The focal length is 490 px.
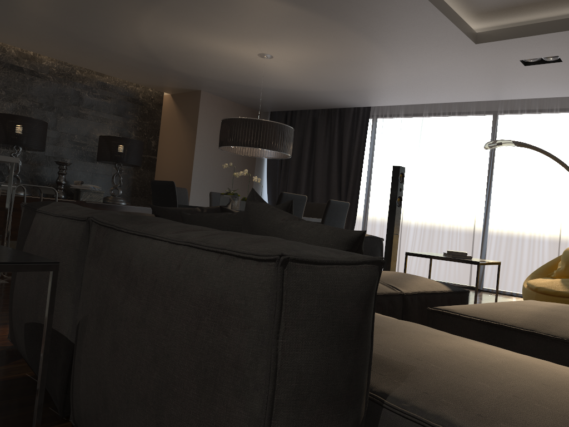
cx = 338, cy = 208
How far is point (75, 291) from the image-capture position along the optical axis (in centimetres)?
162

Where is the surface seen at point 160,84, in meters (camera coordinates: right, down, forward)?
(-2.62, -1.83, 7.22)

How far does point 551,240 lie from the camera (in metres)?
6.28

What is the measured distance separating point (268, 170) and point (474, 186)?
362 cm

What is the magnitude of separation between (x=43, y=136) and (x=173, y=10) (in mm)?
2804

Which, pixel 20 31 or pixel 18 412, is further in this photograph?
pixel 20 31

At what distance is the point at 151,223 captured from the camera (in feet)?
4.68

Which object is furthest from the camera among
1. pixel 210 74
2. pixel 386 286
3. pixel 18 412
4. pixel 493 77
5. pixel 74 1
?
pixel 210 74

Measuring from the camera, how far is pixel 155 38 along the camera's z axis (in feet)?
17.1

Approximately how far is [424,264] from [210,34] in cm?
424

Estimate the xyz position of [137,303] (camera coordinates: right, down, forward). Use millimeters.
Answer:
(-474, 223, 1155)

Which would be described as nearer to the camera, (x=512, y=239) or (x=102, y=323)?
(x=102, y=323)

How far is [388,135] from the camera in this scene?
763 centimetres

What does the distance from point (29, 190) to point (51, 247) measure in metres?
5.51

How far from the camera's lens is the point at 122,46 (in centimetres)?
562

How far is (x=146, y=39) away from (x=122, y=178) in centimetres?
281

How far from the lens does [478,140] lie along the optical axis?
684cm

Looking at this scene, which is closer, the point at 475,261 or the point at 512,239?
the point at 475,261

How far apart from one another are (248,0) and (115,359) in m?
3.57

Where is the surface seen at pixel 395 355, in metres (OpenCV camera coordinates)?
(0.15, 0.37, 1.24)

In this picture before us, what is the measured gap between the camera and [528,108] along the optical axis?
21.5ft

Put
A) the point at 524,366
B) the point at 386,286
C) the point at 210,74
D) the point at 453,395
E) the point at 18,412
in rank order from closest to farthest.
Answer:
the point at 453,395, the point at 524,366, the point at 18,412, the point at 386,286, the point at 210,74

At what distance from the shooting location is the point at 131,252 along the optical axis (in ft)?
4.22
